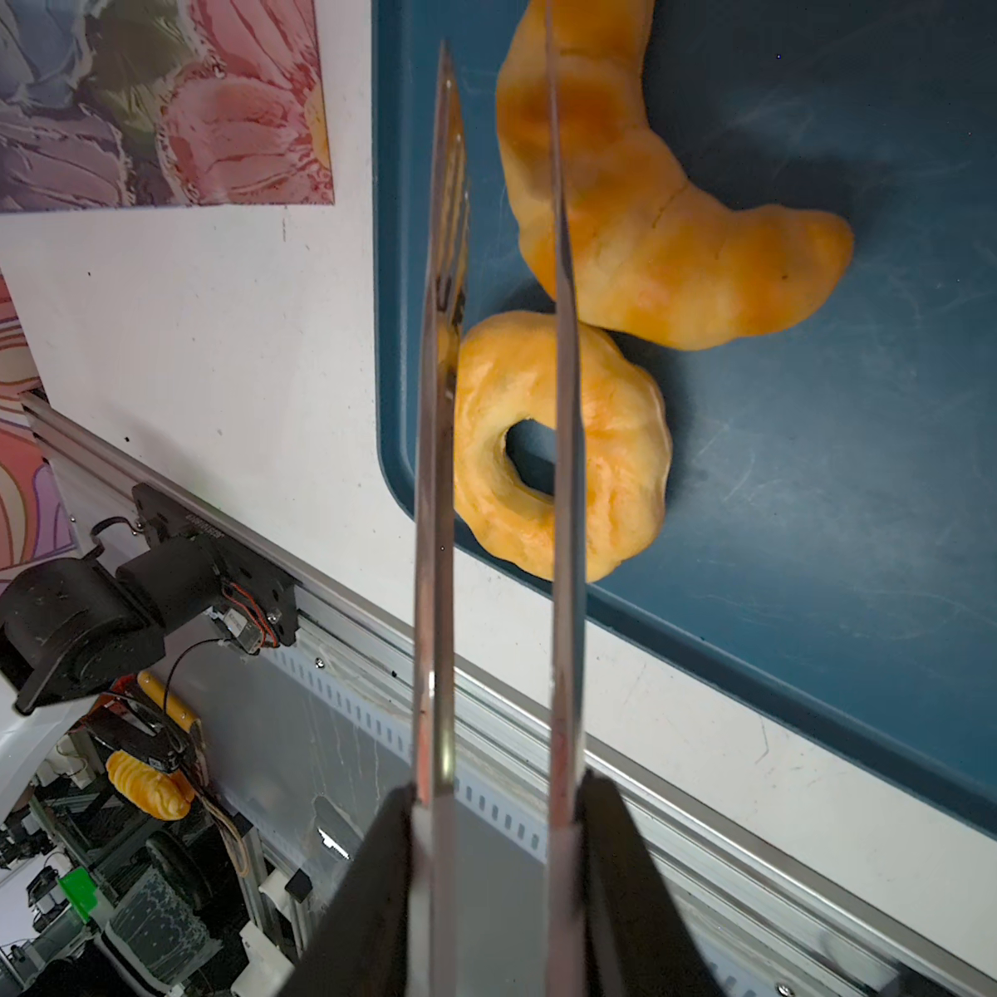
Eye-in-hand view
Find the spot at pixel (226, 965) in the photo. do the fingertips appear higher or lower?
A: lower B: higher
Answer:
B: higher
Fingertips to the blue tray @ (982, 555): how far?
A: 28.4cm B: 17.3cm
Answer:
B: 17.3cm
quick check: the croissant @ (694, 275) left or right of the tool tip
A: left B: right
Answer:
B: right
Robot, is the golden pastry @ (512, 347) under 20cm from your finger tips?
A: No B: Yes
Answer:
B: Yes
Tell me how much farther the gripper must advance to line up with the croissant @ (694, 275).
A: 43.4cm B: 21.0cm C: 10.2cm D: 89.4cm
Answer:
C: 10.2cm
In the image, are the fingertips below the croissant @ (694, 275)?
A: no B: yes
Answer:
B: yes
